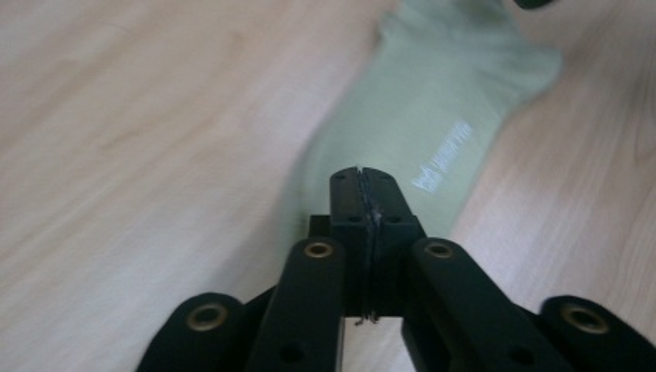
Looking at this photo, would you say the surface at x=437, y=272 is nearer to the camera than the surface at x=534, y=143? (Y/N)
Y
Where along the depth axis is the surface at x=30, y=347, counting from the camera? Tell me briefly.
Measured from the camera, the surface at x=30, y=347 is 14.0 centimeters away.
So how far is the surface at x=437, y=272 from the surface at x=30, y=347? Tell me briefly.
Measured in 3D, the distance from the surface at x=437, y=272 to the surface at x=30, y=347 is 17.1 centimeters.
